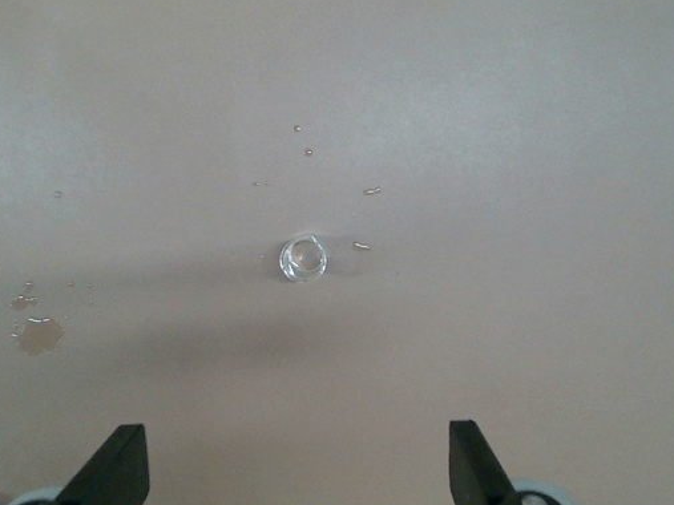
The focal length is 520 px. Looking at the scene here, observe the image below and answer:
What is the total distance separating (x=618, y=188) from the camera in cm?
60.3

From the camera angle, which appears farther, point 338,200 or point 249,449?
point 249,449

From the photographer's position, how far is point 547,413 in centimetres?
64.4

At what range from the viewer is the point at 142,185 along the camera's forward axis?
24.17 inches

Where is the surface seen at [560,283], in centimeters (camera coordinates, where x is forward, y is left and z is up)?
(62.1, -26.9, -3.7)

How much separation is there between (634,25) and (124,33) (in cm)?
58.7

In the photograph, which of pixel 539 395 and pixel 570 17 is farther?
pixel 539 395

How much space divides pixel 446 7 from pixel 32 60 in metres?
0.486

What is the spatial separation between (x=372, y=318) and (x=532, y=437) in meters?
0.254

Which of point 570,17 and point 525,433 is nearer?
point 570,17

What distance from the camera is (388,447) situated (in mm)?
655

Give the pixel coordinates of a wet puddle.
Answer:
(39, 338)

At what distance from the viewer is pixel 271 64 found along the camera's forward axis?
1.943 ft

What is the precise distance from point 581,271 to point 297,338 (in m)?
0.354

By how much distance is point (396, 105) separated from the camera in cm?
59.6

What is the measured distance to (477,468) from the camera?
0.126 meters

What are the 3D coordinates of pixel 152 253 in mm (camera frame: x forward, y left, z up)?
(625, 226, -1)

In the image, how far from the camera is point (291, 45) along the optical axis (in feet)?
1.932

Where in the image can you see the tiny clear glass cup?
(305, 258)
